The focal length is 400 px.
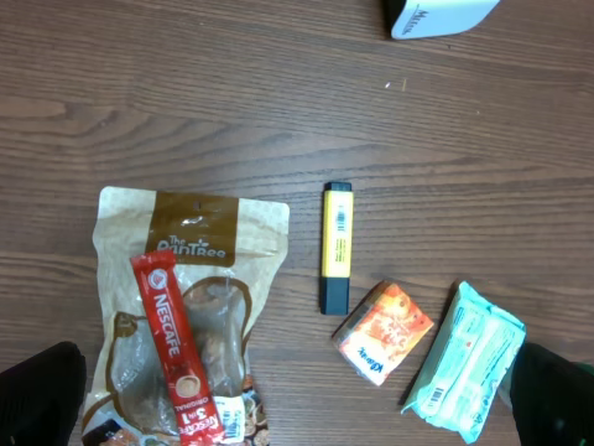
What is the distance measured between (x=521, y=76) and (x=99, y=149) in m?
0.40

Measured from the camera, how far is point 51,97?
32.2 cm

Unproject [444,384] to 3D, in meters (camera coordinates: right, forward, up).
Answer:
(0.134, 0.364, -0.146)

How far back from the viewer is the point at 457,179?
1.271ft

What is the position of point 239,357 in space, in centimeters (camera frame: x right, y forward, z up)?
(-4.7, 33.0, -11.1)

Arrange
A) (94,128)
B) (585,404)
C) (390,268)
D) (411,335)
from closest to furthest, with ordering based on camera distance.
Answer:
(585,404) < (94,128) < (411,335) < (390,268)

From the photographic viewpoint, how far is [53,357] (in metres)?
0.08

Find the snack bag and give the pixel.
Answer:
(187,299)

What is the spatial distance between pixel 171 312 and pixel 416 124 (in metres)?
0.27

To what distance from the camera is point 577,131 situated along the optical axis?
1.352ft

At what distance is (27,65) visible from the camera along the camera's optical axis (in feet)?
1.05

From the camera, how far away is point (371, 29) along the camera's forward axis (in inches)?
14.64

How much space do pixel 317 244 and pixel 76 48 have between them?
260 mm

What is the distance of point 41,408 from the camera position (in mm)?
75

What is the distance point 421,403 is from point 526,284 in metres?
0.16

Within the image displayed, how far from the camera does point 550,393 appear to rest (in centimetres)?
7.8

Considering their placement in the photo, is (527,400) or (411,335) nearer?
(527,400)
